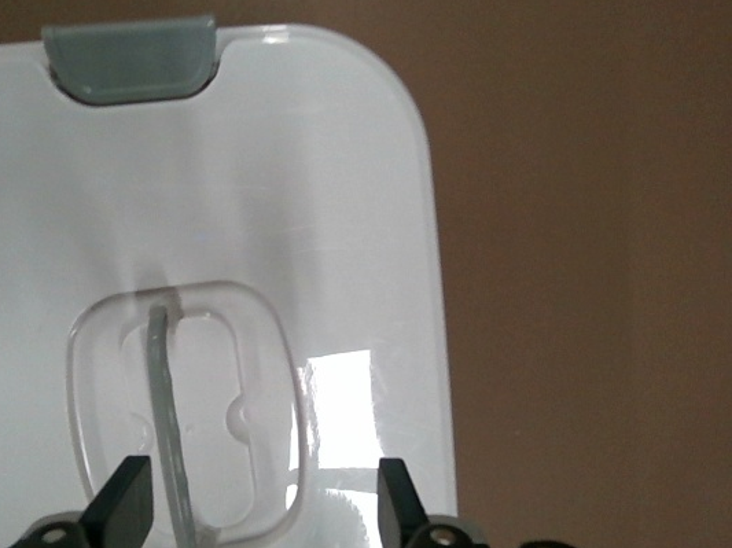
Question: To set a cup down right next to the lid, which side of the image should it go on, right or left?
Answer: Left

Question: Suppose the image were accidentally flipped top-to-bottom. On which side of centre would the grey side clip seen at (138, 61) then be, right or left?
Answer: Left

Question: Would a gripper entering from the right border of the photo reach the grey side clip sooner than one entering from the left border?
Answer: No

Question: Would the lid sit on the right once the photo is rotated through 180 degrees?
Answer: Yes

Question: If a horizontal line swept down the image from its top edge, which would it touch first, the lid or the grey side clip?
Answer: The grey side clip

